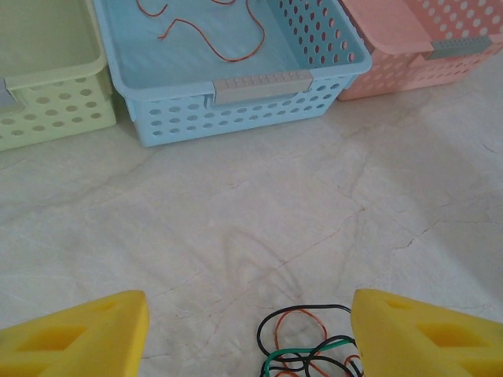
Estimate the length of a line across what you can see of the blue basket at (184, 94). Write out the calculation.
True span ≈ 19.4 cm
Opposite edges: (111, 73), (364, 73)
Span in pixels = 364 − 111 = 253 px
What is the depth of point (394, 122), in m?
0.351
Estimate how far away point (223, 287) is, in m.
0.244
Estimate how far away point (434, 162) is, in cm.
33.8
